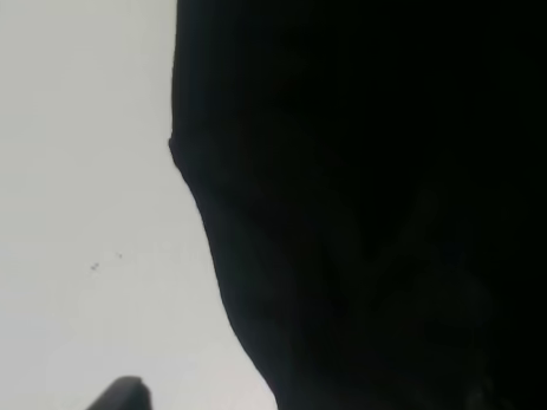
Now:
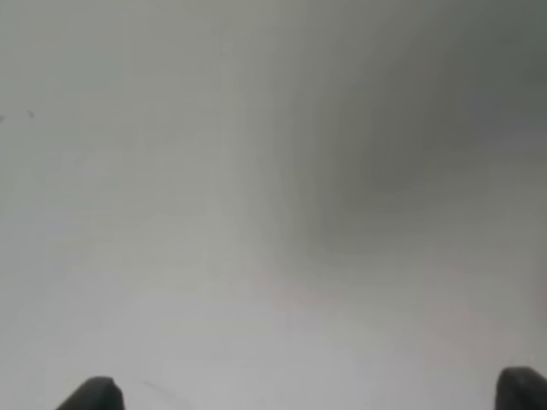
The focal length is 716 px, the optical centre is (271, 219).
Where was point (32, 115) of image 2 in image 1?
[123, 258]
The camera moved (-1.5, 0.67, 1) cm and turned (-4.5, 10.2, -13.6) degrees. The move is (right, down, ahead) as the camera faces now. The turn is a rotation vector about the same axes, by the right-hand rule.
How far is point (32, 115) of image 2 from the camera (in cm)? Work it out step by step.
Same point in image 1: (123, 258)
Lens distortion: small
Without the rotation = (123, 258) rotated by (4.5, -10.2, 13.6) degrees = (-14, 149)
Parallax in x = -14 - 32 = -46 px
Pixels from centre = -14 - 271 = -285 px
Depth = (focal length * move right - pixels from centre * move ahead) / parallax = (716 * (-1.5) - (-285) * 1) / (-46) = (-1074 - (-285)) / (-46) = -789 / (-46) = 17.2 cm
